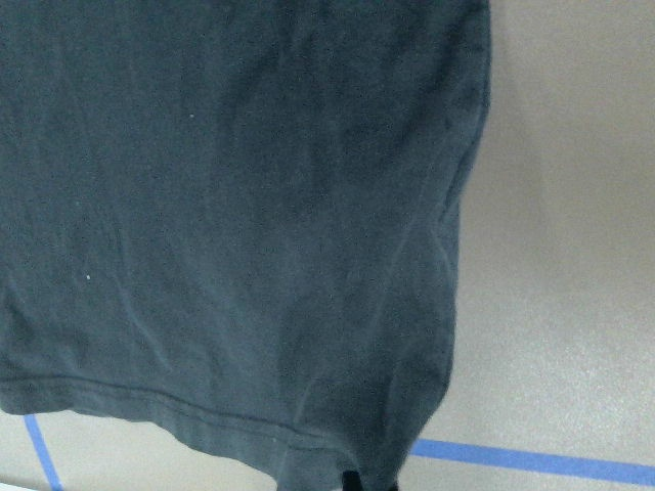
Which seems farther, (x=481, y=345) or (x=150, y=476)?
(x=150, y=476)

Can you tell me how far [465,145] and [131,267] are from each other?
0.158 m

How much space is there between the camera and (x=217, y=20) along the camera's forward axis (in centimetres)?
17.3

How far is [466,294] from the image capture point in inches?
7.26

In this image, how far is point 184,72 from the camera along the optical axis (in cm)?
18.3

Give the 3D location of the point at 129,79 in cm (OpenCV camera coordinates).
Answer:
(-8.0, -6.6, 19.1)

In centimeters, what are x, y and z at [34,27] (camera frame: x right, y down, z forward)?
(-12.2, -9.0, 19.5)

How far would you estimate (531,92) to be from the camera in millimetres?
155

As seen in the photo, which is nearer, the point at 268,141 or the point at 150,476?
the point at 268,141

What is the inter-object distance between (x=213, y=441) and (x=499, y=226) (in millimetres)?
180

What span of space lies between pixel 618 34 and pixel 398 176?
7.9cm

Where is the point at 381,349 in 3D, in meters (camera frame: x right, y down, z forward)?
(0.021, 0.041, 0.186)

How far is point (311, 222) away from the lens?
189mm

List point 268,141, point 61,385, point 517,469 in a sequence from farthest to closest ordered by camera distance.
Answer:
point 61,385, point 517,469, point 268,141

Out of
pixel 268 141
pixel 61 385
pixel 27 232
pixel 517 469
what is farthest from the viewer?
pixel 61 385

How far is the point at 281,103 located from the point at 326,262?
6.4cm

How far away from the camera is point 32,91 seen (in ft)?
0.676

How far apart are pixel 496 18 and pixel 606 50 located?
0.035 m

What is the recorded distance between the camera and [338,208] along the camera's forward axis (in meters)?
0.183

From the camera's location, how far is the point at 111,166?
0.680ft

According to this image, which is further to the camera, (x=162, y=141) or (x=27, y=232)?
(x=27, y=232)

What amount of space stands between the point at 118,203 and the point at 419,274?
136 millimetres

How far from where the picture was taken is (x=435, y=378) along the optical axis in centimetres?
17.8
